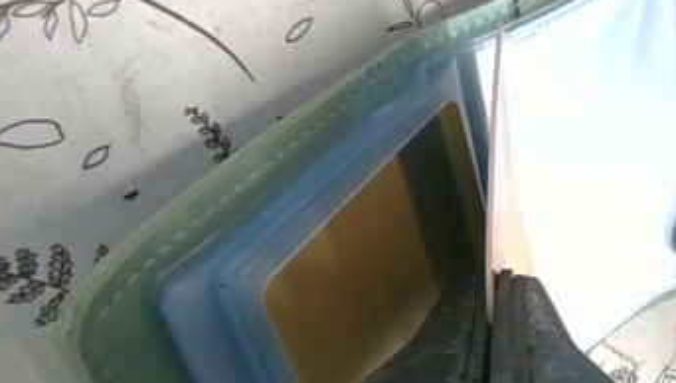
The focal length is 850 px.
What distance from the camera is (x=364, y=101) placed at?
0.142 m

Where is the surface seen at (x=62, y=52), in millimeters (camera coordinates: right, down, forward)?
(-34, -18, 118)

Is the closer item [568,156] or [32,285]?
[32,285]

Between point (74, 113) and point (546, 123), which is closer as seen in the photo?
point (74, 113)

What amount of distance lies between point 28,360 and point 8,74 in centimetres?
3.8

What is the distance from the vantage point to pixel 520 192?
6.84 inches

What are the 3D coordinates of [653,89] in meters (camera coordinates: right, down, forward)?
(0.072, -0.023, 0.185)

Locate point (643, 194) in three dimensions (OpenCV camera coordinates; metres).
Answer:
(0.074, 0.001, 0.197)

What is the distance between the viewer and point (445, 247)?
15.2cm

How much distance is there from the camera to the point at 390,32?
0.152 metres

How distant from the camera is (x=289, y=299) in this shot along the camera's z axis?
4.88 inches

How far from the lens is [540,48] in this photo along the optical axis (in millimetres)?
162

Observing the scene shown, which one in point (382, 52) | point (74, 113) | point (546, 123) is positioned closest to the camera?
point (74, 113)

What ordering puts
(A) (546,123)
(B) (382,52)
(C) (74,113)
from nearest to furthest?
1. (C) (74,113)
2. (B) (382,52)
3. (A) (546,123)

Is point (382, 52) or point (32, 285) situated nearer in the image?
point (32, 285)

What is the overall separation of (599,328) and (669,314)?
5.5cm

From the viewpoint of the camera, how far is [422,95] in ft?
0.471

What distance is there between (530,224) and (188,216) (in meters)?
0.082

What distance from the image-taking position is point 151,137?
12.8cm

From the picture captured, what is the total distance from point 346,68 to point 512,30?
33mm

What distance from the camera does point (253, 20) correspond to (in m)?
0.134
